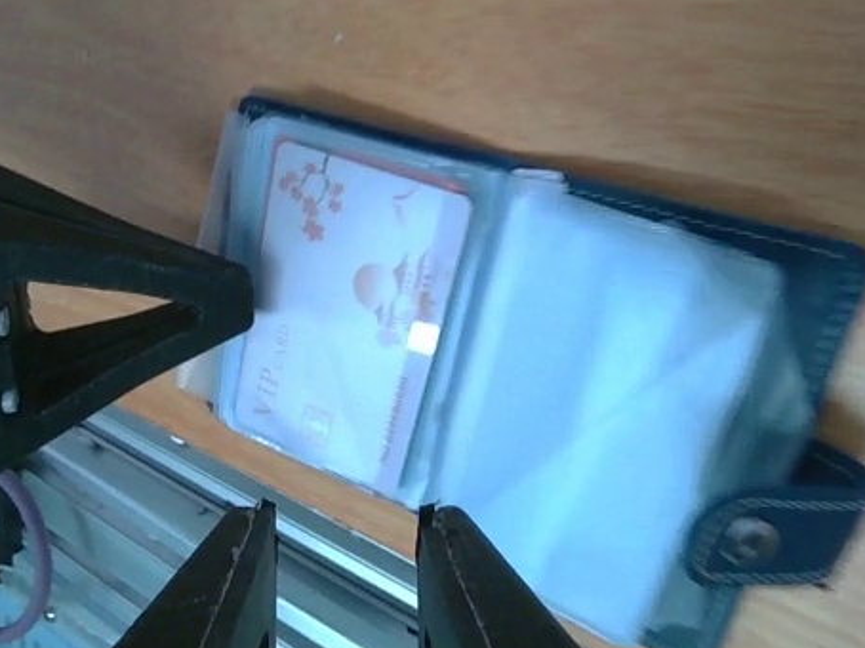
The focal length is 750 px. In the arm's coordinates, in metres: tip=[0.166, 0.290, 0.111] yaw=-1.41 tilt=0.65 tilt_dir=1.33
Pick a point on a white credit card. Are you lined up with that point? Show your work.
White credit card: pixel (361, 239)
Going straight down, the gripper lands at: (568, 369)
Error right in the picture: about -0.055 m
Error up in the picture: about 0.024 m
Picture right, in the arm's axes = (cos(yaw), sin(yaw)) = (cos(-1.41), sin(-1.41)) = (0.160, -0.987)
Picture up, in the arm's axes = (-sin(yaw), cos(yaw)) = (0.987, 0.160)
Move = error right * picture right + error up * picture up = -0.055 * (0.160, -0.987) + 0.024 * (0.987, 0.160) = (0.015, 0.058) m
Target = tip + move = (0.166, 0.290) + (0.015, 0.058) = (0.181, 0.348) m
Length of the move = sqrt(0.015^2 + 0.058^2) = 0.060 m
Lined up (within 0.02 m)? 0.060 >= 0.02, so no
